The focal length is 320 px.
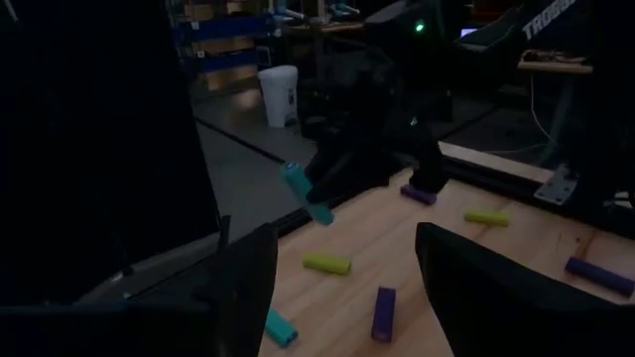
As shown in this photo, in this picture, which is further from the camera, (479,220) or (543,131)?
(543,131)

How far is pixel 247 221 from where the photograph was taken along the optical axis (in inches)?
82.80

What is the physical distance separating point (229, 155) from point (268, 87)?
894 millimetres

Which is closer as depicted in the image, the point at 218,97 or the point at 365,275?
the point at 365,275

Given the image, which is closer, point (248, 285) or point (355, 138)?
point (248, 285)

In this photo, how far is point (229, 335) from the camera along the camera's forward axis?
0.064 meters

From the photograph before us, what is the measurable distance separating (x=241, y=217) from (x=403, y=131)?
1.976 m

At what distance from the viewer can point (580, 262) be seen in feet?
1.577

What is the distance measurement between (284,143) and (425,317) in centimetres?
289.5

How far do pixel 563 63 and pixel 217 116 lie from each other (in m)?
3.595

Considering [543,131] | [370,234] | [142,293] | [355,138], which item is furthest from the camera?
[543,131]

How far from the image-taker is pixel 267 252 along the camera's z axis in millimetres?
88

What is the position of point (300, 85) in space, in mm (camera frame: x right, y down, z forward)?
(-210, -1029, 3454)

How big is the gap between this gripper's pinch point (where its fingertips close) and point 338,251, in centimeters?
46.2

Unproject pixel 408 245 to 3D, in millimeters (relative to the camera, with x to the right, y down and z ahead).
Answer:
(155, 112, 562)

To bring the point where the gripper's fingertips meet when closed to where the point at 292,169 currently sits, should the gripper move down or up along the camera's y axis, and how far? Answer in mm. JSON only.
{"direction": "up", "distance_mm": 31}

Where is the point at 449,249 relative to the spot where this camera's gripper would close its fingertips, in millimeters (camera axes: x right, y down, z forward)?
(26, 0, -20)

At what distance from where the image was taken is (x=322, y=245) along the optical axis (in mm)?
576

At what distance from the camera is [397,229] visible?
23.76 inches

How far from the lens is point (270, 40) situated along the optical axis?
3.855 metres

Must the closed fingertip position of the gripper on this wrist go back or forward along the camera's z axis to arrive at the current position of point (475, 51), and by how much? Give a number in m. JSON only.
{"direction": "forward", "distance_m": 0.222}

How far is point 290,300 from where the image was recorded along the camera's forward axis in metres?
0.471

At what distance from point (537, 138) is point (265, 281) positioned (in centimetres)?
335.7

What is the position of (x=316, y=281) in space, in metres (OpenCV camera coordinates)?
(-0.006, 0.156, 0.502)

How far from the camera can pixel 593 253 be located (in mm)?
516

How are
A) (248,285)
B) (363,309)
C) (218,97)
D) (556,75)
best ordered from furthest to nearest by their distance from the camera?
1. (218,97)
2. (556,75)
3. (363,309)
4. (248,285)

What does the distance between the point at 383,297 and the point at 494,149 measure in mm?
2672
